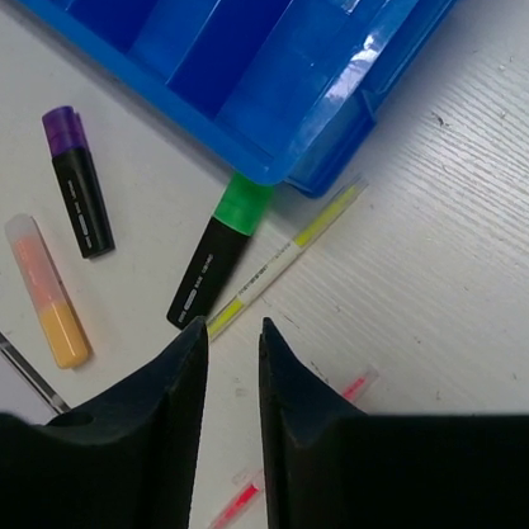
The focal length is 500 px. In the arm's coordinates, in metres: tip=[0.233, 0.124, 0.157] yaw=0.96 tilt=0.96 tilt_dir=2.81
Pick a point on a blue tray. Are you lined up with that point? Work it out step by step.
Blue tray: pixel (274, 58)
Where the gripper would land if lowered vertically: (337, 307)
Error right in the picture: about -0.035 m
Error up in the picture: about 0.145 m
Picture right, in the arm's axes = (cos(yaw), sin(yaw)) = (cos(0.96), sin(0.96)) = (0.574, 0.819)
Picture up, in the arm's axes = (-sin(yaw), cos(yaw)) = (-0.819, 0.574)
Move = error right * picture right + error up * picture up = -0.035 * (0.574, 0.819) + 0.145 * (-0.819, 0.574) = (-0.139, 0.055) m
Target = tip + move = (0.233, 0.124) + (-0.139, 0.055) = (0.094, 0.179) m
Length of the move = sqrt((-0.139)^2 + 0.055^2) = 0.149 m
Lined up (within 0.02 m)? 0.149 >= 0.02, so no
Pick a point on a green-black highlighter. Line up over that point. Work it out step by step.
Green-black highlighter: pixel (241, 208)
Where the gripper would land if lowered vertically: (337, 307)
Error right in the picture: about -0.053 m
Error up in the picture: about 0.057 m
Picture right, in the arm's axes = (cos(yaw), sin(yaw)) = (cos(0.96), sin(0.96)) = (0.574, 0.819)
Picture up, in the arm's axes = (-sin(yaw), cos(yaw)) = (-0.819, 0.574)
Move = error right * picture right + error up * picture up = -0.053 * (0.574, 0.819) + 0.057 * (-0.819, 0.574) = (-0.077, -0.011) m
Target = tip + move = (0.233, 0.124) + (-0.077, -0.011) = (0.156, 0.113) m
Length of the move = sqrt((-0.077)^2 + (-0.011)^2) = 0.078 m
Already lined up (within 0.02 m)? 0.078 >= 0.02, so no
